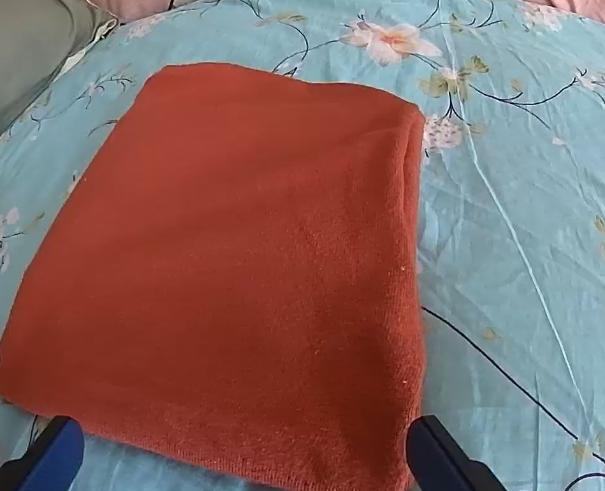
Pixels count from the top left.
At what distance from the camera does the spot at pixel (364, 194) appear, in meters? About 0.206m
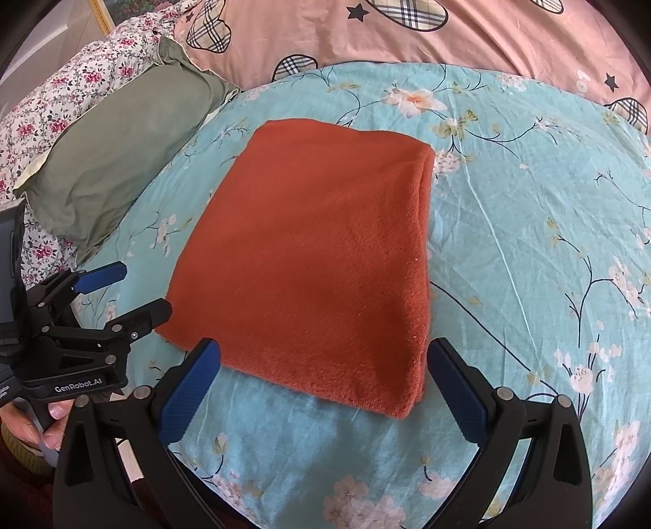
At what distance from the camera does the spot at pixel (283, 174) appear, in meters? About 0.247m
